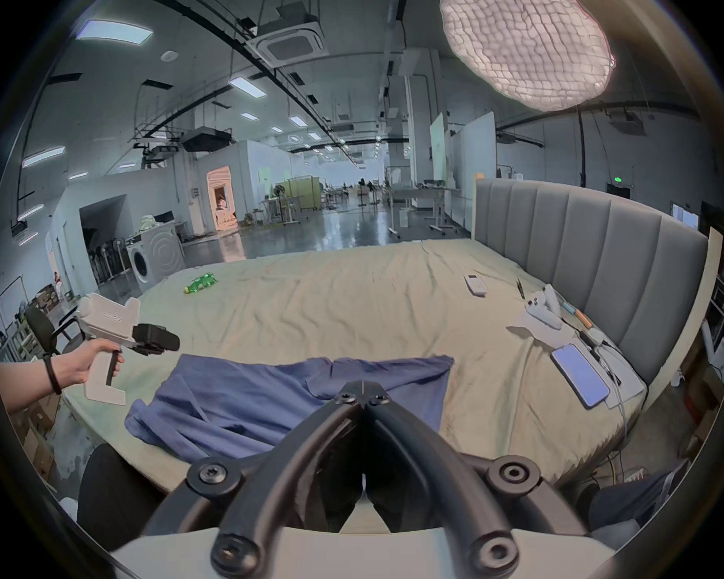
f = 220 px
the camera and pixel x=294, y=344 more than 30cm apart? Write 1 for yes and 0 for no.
1
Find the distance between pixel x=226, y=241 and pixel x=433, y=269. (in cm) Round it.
The 3D distance between pixel x=226, y=241 and pixel x=433, y=269 comes to 553cm.
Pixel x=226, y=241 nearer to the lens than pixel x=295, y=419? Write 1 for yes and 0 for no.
0
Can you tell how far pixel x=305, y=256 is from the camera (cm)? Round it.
Pixel x=305, y=256 appears at a camera distance of 109cm.
